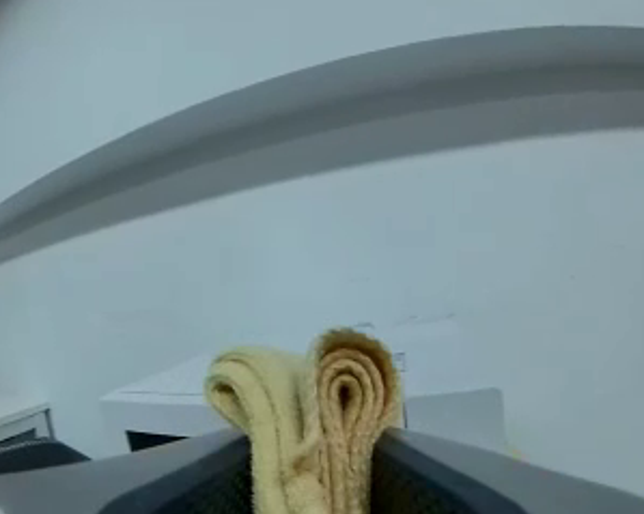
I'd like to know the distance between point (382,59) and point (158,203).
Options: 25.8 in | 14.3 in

25.8 in

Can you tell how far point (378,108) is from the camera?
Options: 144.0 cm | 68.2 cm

68.2 cm

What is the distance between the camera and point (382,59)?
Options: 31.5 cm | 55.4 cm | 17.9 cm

55.4 cm

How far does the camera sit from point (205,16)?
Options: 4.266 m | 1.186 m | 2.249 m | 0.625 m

0.625 m

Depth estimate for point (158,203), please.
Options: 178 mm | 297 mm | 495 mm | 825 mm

825 mm

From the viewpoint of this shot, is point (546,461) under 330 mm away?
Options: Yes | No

No

